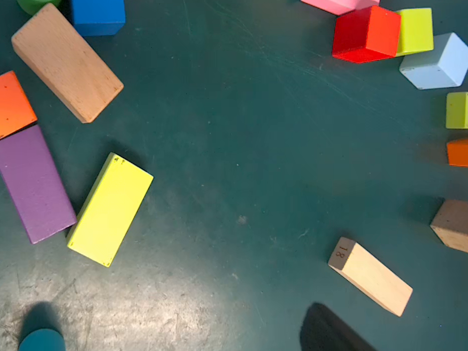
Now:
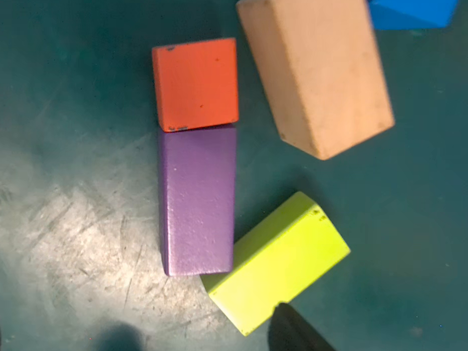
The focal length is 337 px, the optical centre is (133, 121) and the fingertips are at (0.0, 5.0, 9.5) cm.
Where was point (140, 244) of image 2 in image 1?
[13, 235]
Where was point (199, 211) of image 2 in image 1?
[35, 188]
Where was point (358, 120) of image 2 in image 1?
[100, 90]
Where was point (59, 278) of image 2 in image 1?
out of view
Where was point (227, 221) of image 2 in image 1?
[59, 188]
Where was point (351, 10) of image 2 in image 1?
[64, 31]
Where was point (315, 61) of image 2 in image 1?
[55, 66]
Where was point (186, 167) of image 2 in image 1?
[14, 162]
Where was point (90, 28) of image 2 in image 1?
out of view
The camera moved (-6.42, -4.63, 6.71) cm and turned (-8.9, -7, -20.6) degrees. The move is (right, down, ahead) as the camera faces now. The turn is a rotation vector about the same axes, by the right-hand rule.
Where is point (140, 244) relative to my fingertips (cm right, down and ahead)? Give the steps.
Same point in image 1: (13, 235)
Lens distortion: small
Without the rotation = (13, 235) rotated by (8.9, 7, 20.6) degrees = (39, 138)
Disparity in y = 138 − 244 = -106 px
Pixels from centre = 138 − 121 = 17 px
Depth = (focal length × move down − pixels from centre × move ahead) / disparity = (337 × (-4.63) − 17 × 6.71) / (-106) = (-1560.31 − 114.07) / (-106) = -1674.38 / (-106) = 15.8 cm
Right of the camera ≈ 0.3 cm
Down from the camera ≈ 5.4 cm
Offset = (right, down, depth) − fingertips = (0.3, 5.4, 15.8) − (0.0, 5.0, 9.5) = (0.3, 0.4, 6.3) cm
Is that point where the fingertips would close? no
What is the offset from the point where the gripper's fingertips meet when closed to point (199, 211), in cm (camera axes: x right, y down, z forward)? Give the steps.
Same point in image 1: (35, 188)
Lens distortion: small
Without the rotation = (35, 188) rotated by (8.9, 7, 20.6) degrees = (71, 105)
Disparity in x = 71 − 199 = -128 px
Pixels from centre = 71 − 133 = -62 px
Depth = (focal length × move right − pixels from centre × move ahead) / disparity = (337 × (-6.42) − (-62) × 6.71) / (-128) = (-2163.54 − (-416.02)) / (-128) = -1747.52 / (-128) = 13.7 cm
Right of the camera ≈ 2.7 cm
Down from the camera ≈ 3.4 cm
Offset = (right, down, depth) − fingertips = (2.7, 3.4, 13.7) − (0.0, 5.0, 9.5) = (2.7, -1.6, 4.2) cm
Is that point where the fingertips would close? no
